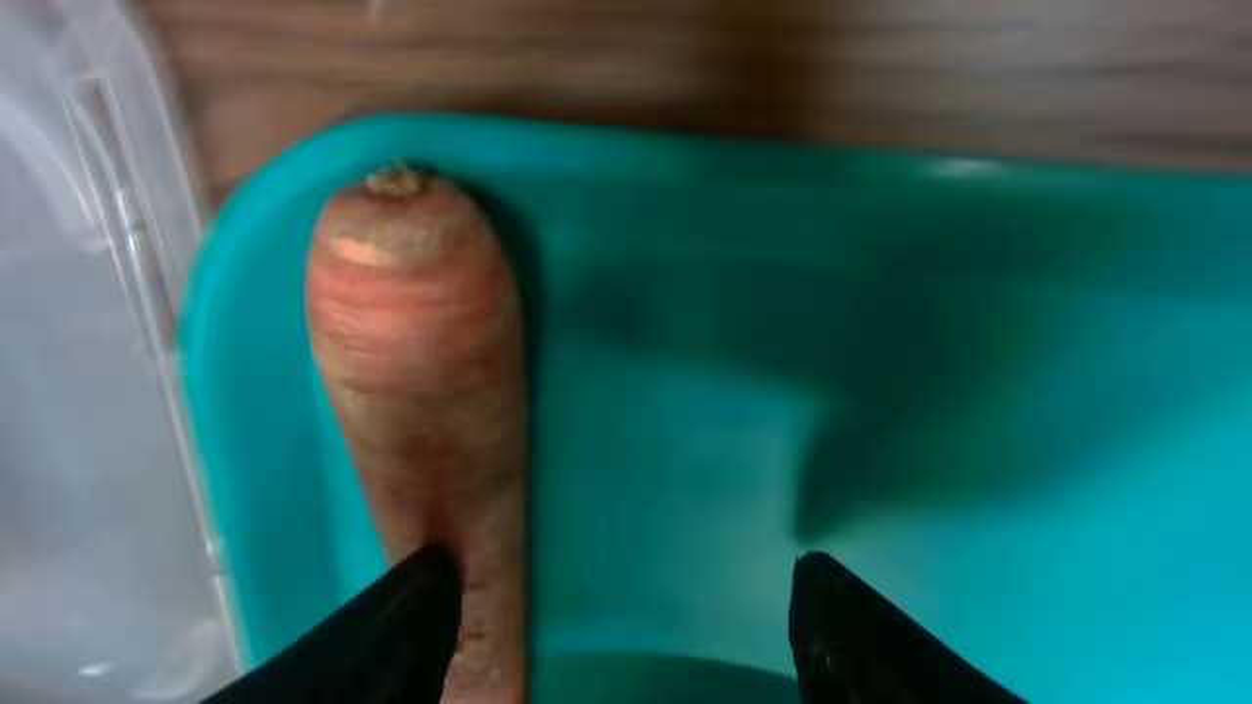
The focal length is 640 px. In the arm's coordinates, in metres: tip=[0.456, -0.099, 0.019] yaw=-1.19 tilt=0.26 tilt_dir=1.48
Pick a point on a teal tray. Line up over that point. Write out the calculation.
Teal tray: pixel (883, 352)
Going straight down, the gripper lands at: (643, 517)
Gap right in the picture: about 0.034 m
Gap up in the picture: about 0.034 m
Picture right, in the arm's axes = (cos(yaw), sin(yaw)) = (cos(-1.19), sin(-1.19)) = (0.372, -0.928)
Picture up, in the arm's axes = (-sin(yaw), cos(yaw)) = (0.928, 0.372)
Move = gap right * picture right + gap up * picture up = 0.034 * (0.372, -0.928) + 0.034 * (0.928, 0.372) = (0.044, -0.019) m
Target = tip + move = (0.456, -0.099) + (0.044, -0.019) = (0.500, -0.118) m
Distance to move = sqrt(0.044^2 + (-0.019)^2) = 0.048 m
Lined up before the move (within 0.02 m)? 0.048 >= 0.02, so no
